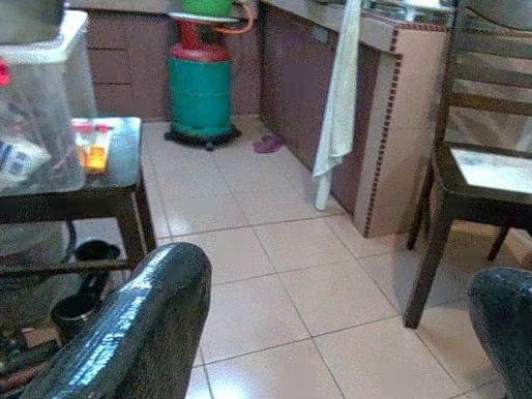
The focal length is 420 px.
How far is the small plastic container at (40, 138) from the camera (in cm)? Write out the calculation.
Real span ≈ 24.8 cm
Edges: (40, 42), (40, 192)
Span in pixels = 192 - 42 = 150 px
Distance from the camera = focal length · real span / span in pixels = 420 · 24.8 / 150 = 69.4 cm
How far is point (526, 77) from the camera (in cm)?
116.8
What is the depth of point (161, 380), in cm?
7.1
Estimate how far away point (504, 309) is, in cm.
8.8
